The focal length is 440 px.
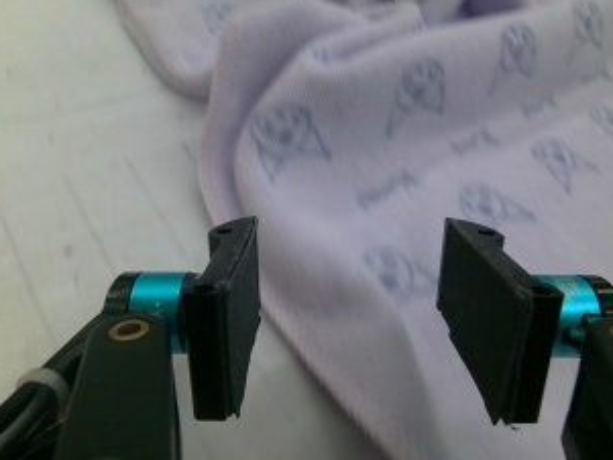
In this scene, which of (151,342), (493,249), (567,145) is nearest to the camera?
(151,342)

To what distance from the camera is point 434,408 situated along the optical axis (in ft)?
0.330

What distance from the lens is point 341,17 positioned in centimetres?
16.8

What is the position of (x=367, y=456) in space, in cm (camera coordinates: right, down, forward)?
(1.3, 5.0, 9.6)

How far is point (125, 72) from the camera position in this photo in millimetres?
174

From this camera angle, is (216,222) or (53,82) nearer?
(216,222)

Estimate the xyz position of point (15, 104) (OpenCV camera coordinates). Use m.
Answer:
(-0.101, -0.044, 0.153)

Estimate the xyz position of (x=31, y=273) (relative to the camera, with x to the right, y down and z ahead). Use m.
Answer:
(-0.074, 0.012, 0.118)

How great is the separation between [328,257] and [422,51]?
104 mm

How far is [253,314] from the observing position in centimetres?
8.9

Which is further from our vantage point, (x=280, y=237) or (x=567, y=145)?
(x=567, y=145)

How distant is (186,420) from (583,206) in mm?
165

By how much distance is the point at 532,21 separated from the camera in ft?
0.648

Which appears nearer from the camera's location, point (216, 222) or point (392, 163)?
point (216, 222)

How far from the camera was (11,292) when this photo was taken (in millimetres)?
114

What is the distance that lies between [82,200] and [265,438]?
0.088 metres

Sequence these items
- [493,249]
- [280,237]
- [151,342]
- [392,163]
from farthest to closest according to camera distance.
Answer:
[392,163] > [280,237] > [493,249] > [151,342]

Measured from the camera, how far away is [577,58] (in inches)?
8.63

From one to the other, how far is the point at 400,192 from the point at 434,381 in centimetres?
7.4

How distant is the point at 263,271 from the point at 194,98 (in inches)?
3.64

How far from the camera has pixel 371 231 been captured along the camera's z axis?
13.7 centimetres

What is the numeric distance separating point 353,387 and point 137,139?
0.112 m

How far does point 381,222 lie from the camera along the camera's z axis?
14.2cm
